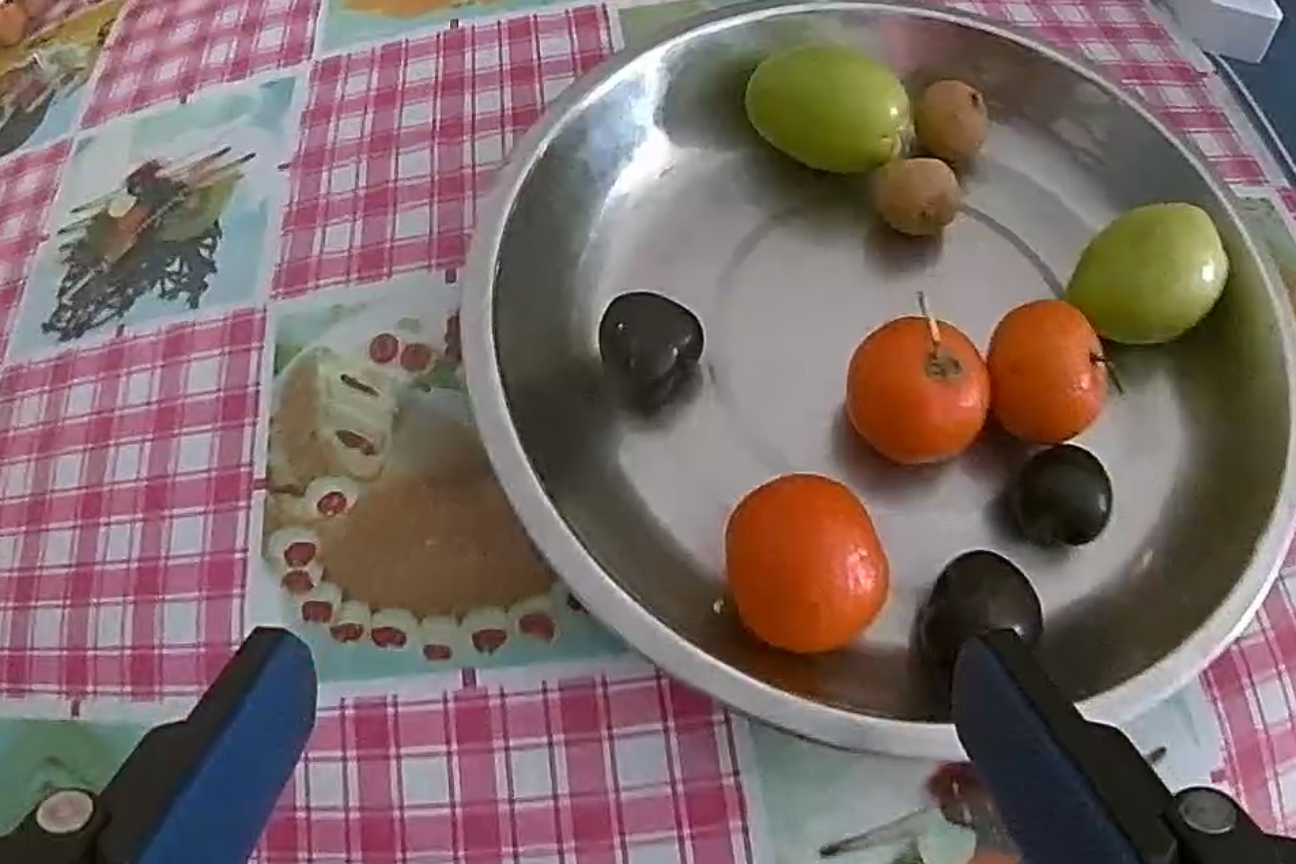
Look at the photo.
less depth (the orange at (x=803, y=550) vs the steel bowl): orange
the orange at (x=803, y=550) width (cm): 3.3
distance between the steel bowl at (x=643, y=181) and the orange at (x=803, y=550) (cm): 13.1
